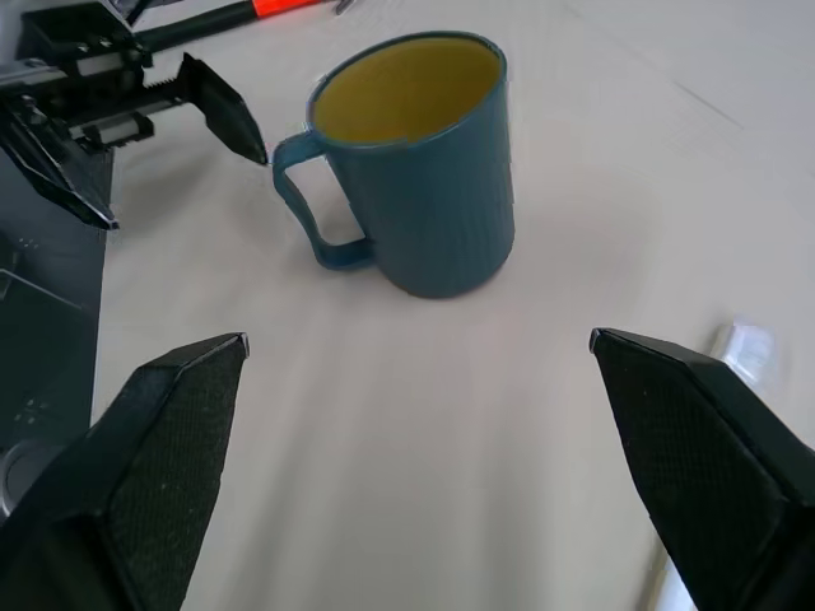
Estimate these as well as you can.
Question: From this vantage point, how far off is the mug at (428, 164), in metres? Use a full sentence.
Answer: The distance between the lens and the mug at (428, 164) is 0.186 metres.

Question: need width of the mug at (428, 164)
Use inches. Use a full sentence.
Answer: The width of the mug at (428, 164) is 3.9 inches.

